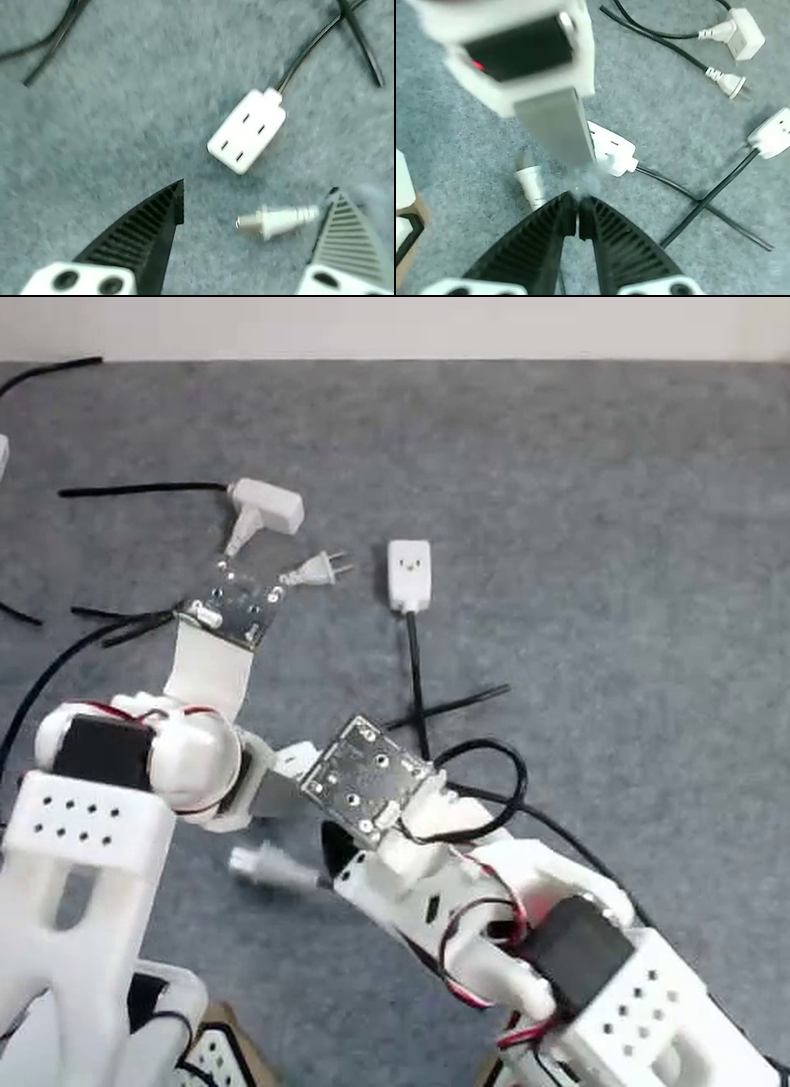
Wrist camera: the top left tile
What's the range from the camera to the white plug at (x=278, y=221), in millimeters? 178 mm
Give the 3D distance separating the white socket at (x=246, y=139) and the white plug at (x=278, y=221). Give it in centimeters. 6 cm
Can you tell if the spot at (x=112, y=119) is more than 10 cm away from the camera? yes
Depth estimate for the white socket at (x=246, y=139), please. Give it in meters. 0.17 m
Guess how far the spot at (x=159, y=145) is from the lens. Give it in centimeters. 20 cm
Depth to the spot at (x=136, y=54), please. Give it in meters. 0.19 m
